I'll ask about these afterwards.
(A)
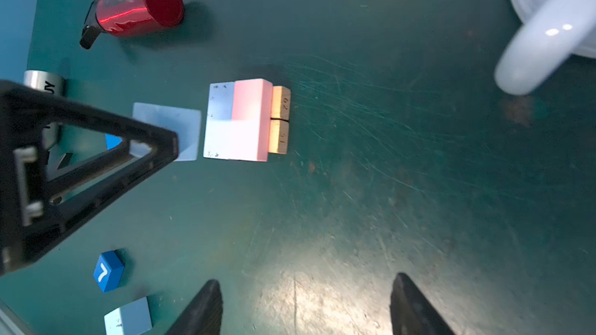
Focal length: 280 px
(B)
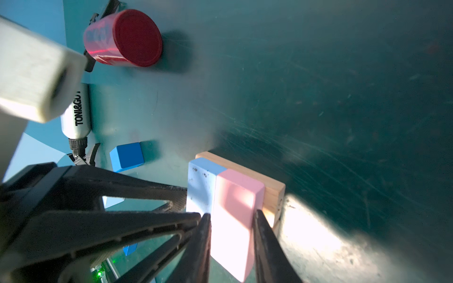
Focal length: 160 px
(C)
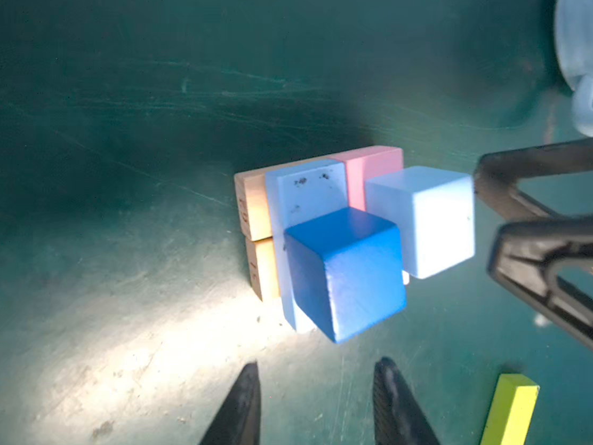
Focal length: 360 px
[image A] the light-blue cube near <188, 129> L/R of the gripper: left
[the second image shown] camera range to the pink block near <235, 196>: 98 mm
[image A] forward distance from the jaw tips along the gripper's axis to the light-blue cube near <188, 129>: 95 mm
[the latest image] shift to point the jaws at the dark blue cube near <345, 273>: right 11 mm, up 10 mm
